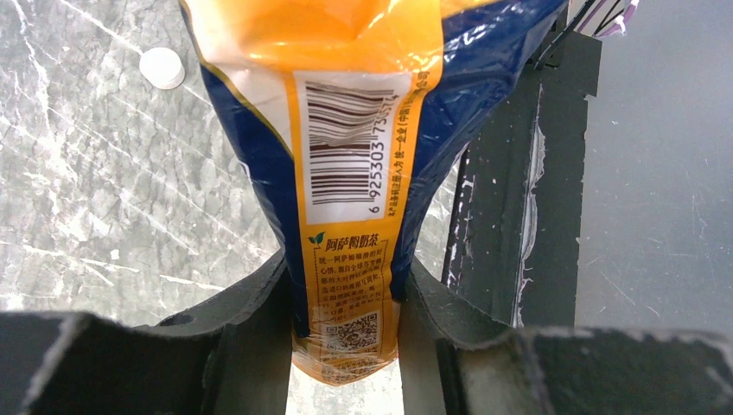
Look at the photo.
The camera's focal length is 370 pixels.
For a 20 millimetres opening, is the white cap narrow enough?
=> nope
